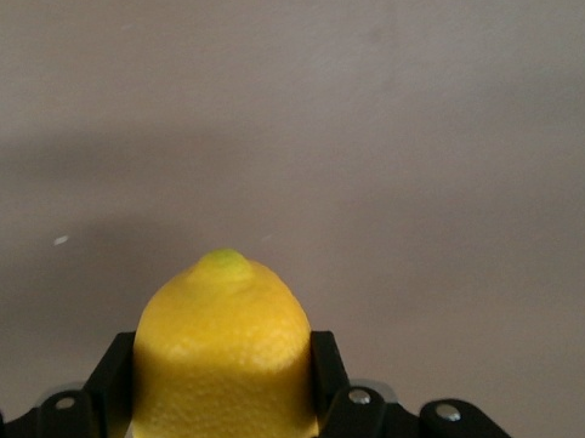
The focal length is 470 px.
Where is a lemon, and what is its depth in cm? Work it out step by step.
Position in the image: (221, 342)
Opposite edges: (134, 359), (308, 359)
Size in the image = 308 - 134 = 174 px
Actual size ≈ 5.3 cm
Distance from the camera = focal length × actual size / size in the image = 470 × 5.3 / 174 = 14.3 cm
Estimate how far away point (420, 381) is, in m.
0.330
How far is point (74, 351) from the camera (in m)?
0.312
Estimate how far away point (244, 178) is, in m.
0.299
